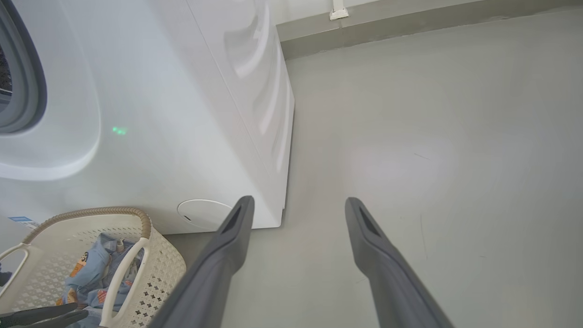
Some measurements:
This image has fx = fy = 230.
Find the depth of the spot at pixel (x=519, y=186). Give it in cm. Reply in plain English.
From where the picture was taken, the spot at pixel (x=519, y=186) is about 36.3 centimeters away.
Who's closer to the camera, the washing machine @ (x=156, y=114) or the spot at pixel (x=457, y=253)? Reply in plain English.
Between the washing machine @ (x=156, y=114) and the spot at pixel (x=457, y=253), the one that comes first in depth is the washing machine @ (x=156, y=114).
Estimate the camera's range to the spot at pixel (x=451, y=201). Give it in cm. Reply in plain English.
The range from the camera to the spot at pixel (x=451, y=201) is 37.9 centimeters.
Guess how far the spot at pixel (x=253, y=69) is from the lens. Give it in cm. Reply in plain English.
The spot at pixel (x=253, y=69) is at a depth of 35.1 centimeters.
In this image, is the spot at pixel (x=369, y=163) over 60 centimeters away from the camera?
no
